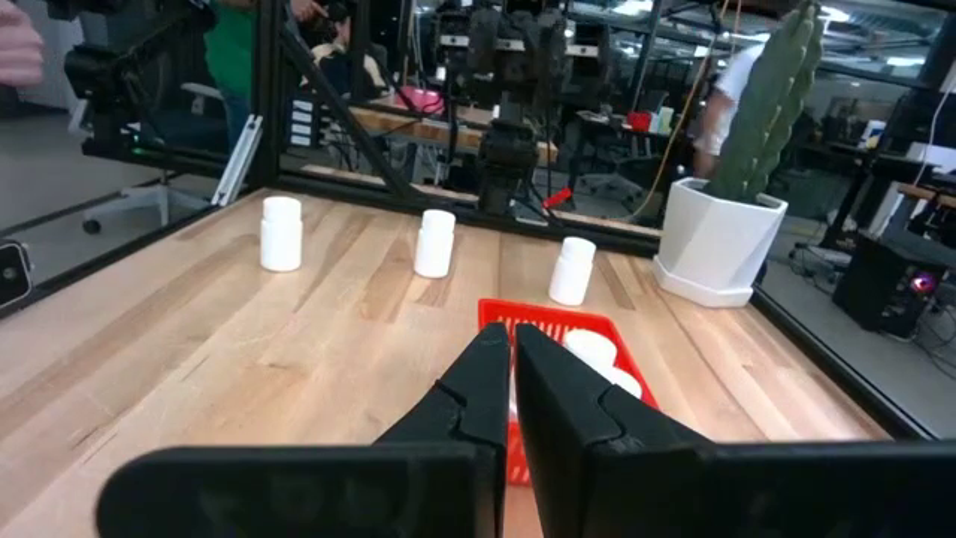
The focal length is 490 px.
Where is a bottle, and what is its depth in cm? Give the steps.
Position in the image: (280, 241)
Opposite edges: (281, 196), (281, 271)
Size in pixels = 271 - 196 = 75 px
True size ≈ 7.7 cm
Depth = focal length · true size / size in pixels = 490 · 7.7 / 75 = 50.3 cm
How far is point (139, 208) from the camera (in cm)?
261.4
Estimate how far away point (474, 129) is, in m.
1.62
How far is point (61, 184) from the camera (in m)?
2.82
